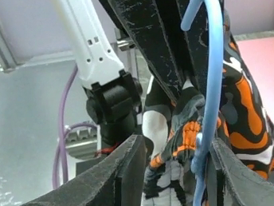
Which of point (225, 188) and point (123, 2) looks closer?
point (225, 188)

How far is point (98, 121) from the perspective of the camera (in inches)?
22.64

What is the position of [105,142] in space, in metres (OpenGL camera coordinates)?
(-0.053, -0.070, -0.633)

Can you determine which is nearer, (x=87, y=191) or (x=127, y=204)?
(x=87, y=191)

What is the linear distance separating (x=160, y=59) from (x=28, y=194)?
1.593 feet

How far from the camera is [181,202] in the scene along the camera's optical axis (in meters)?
0.179

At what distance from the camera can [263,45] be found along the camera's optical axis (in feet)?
2.612

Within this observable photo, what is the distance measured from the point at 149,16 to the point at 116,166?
0.096 m

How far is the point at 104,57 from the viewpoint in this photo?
0.538 m

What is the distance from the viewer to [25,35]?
0.830 m

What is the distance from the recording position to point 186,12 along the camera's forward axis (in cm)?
17.2

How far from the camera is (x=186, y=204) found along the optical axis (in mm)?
179

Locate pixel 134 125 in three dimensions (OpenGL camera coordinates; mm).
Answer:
(-3, -41, -631)

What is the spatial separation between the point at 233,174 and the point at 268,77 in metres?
0.680

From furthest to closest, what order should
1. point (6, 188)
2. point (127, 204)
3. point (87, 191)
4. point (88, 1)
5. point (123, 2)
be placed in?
1. point (6, 188)
2. point (88, 1)
3. point (123, 2)
4. point (127, 204)
5. point (87, 191)

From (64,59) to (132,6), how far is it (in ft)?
2.322

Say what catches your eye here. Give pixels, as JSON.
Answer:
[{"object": "light-blue hanger", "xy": [214, 69]}]

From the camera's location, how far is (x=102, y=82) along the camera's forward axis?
546 millimetres
